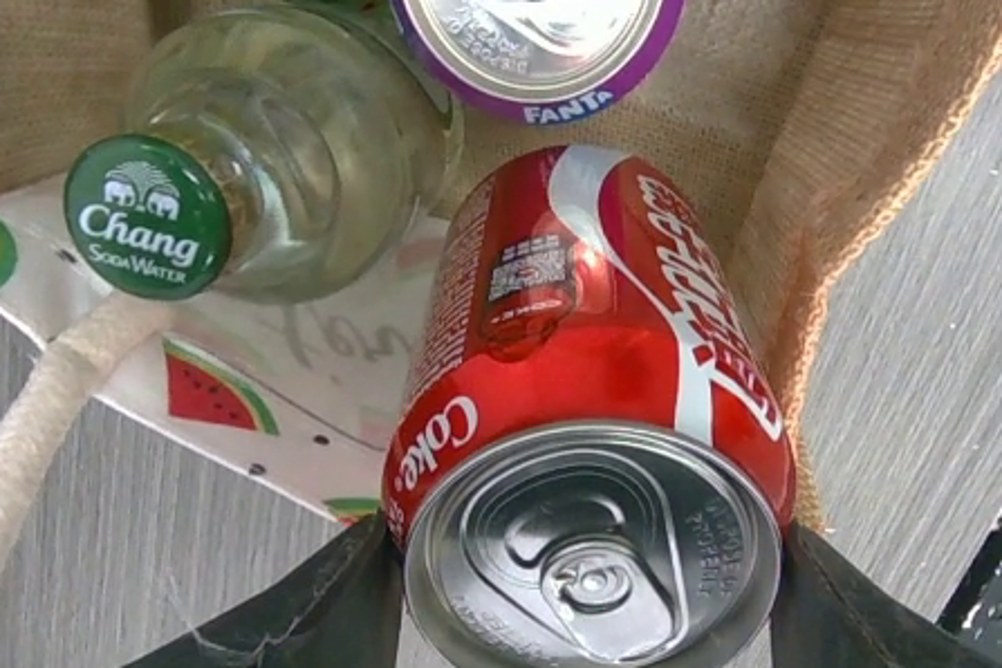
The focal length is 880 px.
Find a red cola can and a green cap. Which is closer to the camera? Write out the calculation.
Red cola can: pixel (590, 460), depth ≈ 11.7 cm
Green cap: pixel (149, 214), depth ≈ 13.8 cm
Compare the depths: 11.7 < 13.8
Closer to the camera: red cola can
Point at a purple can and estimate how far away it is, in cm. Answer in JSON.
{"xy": [541, 5], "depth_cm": 17.5}
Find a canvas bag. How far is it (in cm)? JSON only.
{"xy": [810, 90], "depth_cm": 24.2}
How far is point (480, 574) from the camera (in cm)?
12.8
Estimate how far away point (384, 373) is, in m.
0.227
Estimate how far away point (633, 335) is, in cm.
11.9
